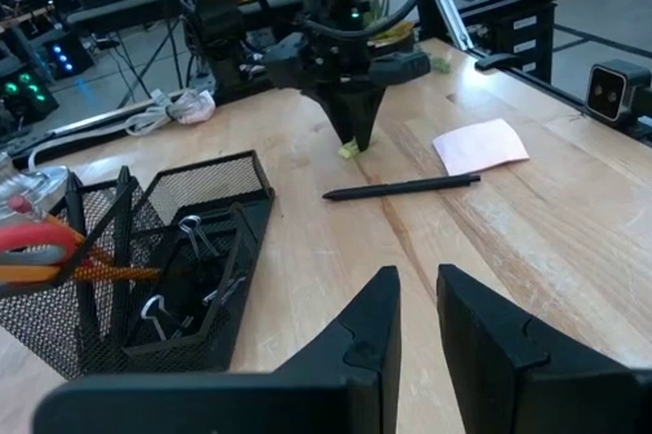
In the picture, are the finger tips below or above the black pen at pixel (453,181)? Below
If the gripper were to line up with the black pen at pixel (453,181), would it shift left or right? Right
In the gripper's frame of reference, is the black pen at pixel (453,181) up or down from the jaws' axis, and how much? 2.0 inches down
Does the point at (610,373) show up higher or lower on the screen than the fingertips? Lower
